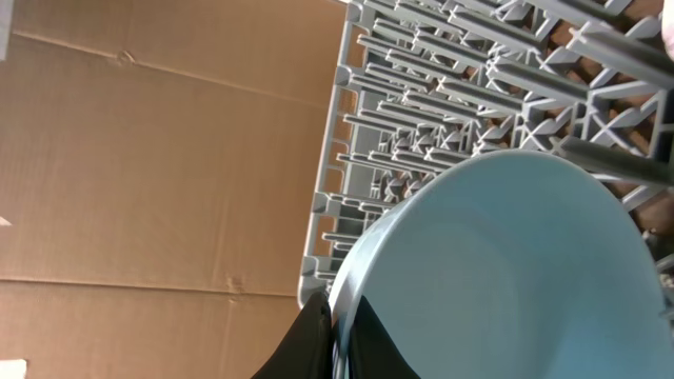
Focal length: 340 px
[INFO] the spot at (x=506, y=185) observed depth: 11.9 centimetres
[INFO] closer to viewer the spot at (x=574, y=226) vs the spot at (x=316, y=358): the spot at (x=316, y=358)
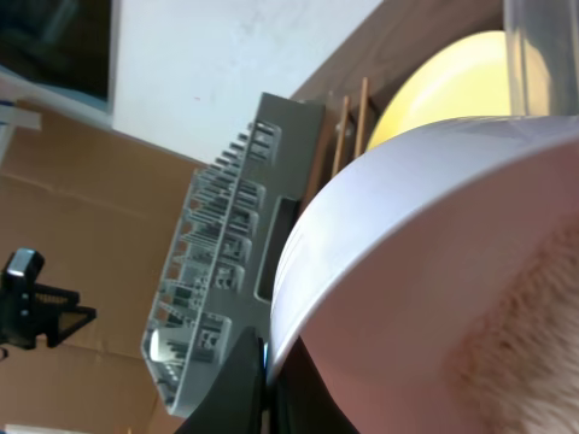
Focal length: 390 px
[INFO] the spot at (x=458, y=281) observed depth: 13.8 centimetres
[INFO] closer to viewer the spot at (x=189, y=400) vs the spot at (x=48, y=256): the spot at (x=189, y=400)
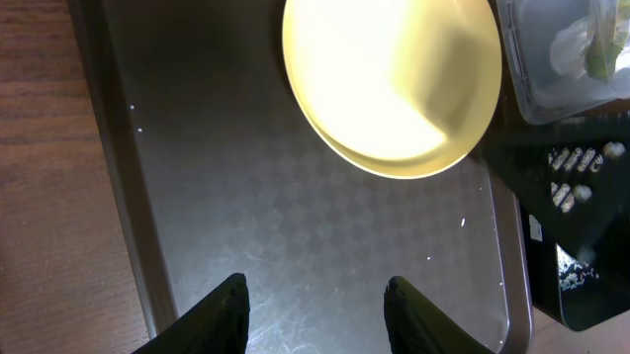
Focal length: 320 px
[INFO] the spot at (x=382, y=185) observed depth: 25.2 centimetres
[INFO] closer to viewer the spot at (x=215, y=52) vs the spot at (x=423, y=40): the spot at (x=215, y=52)
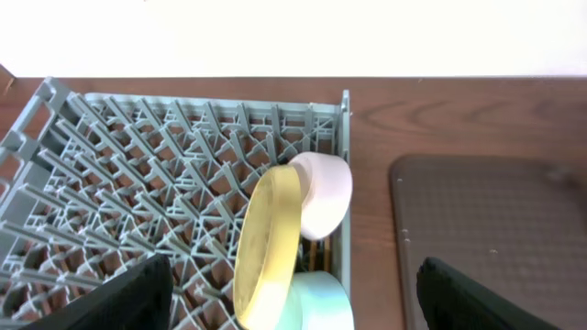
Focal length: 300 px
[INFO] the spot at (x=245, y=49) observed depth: 55.5 centimetres
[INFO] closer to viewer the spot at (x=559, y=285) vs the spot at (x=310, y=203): the spot at (x=310, y=203)
